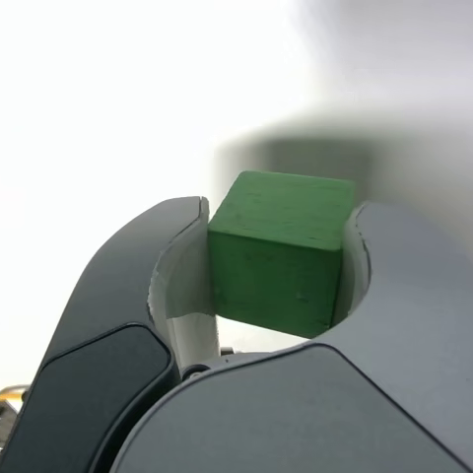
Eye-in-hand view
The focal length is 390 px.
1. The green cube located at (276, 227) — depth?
Its depth is about 10.9 cm.
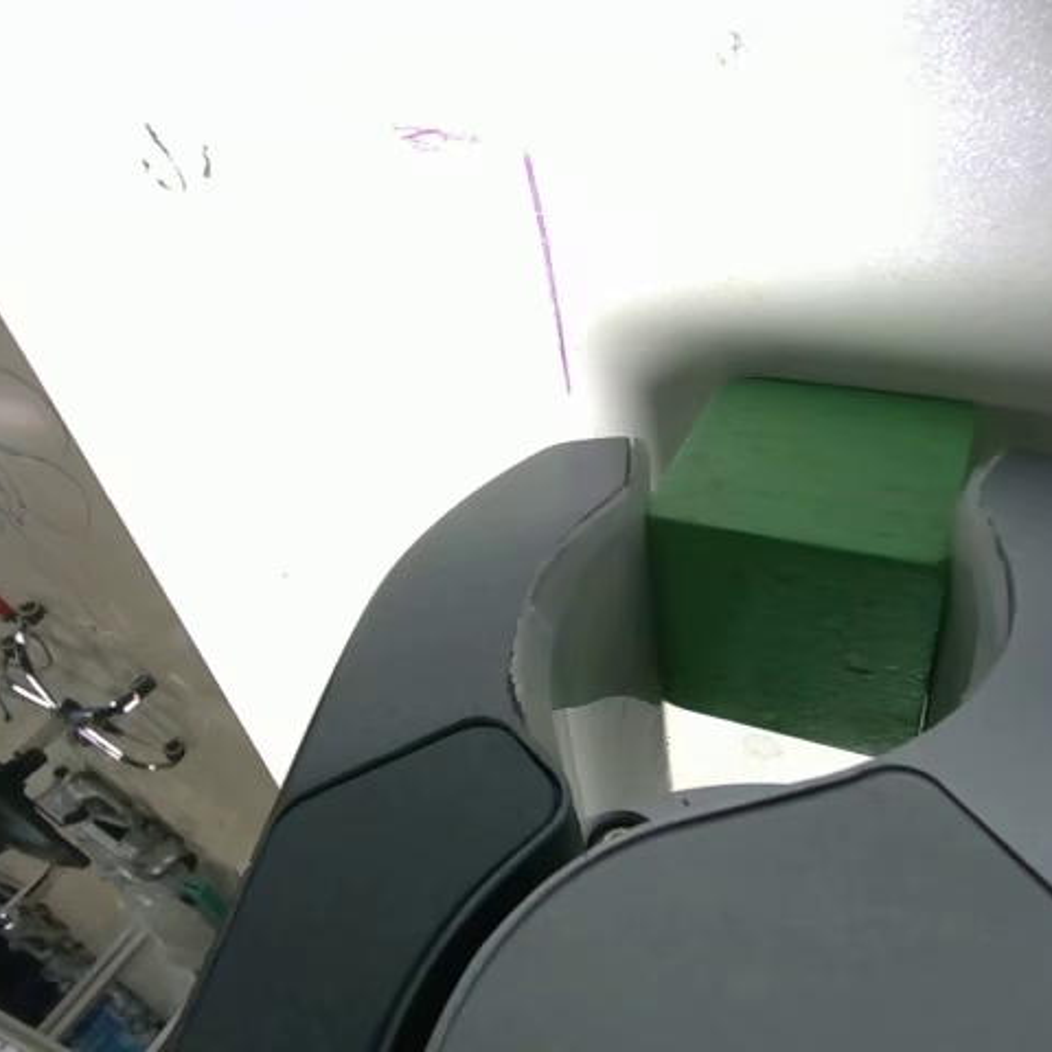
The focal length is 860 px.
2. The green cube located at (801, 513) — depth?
Its depth is about 10.8 cm.
